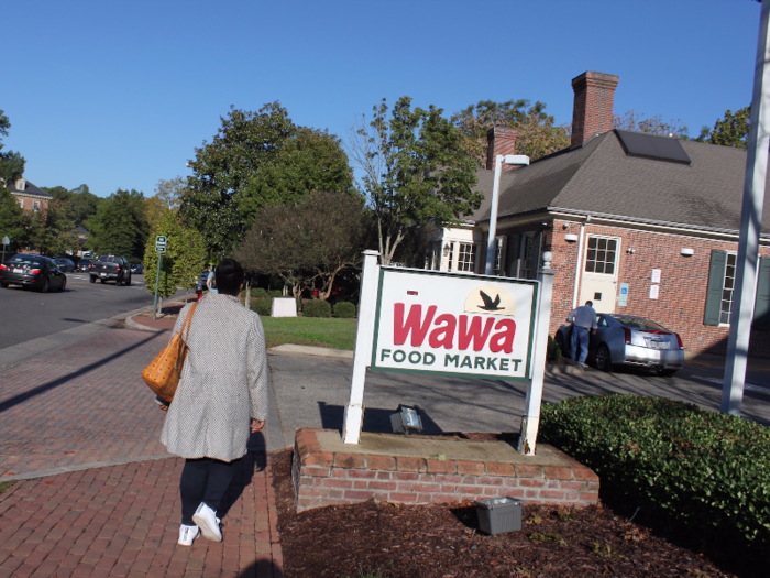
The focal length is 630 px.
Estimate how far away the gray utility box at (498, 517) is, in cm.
379.5
